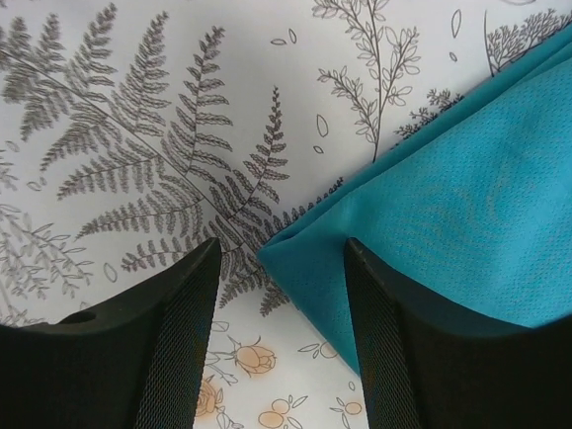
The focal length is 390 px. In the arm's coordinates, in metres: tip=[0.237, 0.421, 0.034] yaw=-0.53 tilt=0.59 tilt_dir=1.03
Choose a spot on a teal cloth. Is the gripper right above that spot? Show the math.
Teal cloth: at (480, 207)
Spot straight below the gripper: (281, 240)
Offset right in the image ≈ 0.072 m
Offset up in the image ≈ 0.016 m
Image right, in the arm's axes = (cos(yaw), sin(yaw)) = (cos(-0.53), sin(-0.53)) = (0.863, -0.506)
Image up, in the arm's axes = (-sin(yaw), cos(yaw)) = (0.506, 0.863)
Move = offset right * image right + offset up * image up = 0.072 * (0.863, -0.506) + 0.016 * (0.506, 0.863) = (0.070, -0.023) m
New position = tip + move = (0.237, 0.421) + (0.070, -0.023) = (0.307, 0.398) m
Distance to move = sqrt(0.070^2 + (-0.023)^2) = 0.074 m
Lined up (within 0.02 m)? 0.074 >= 0.02, so no
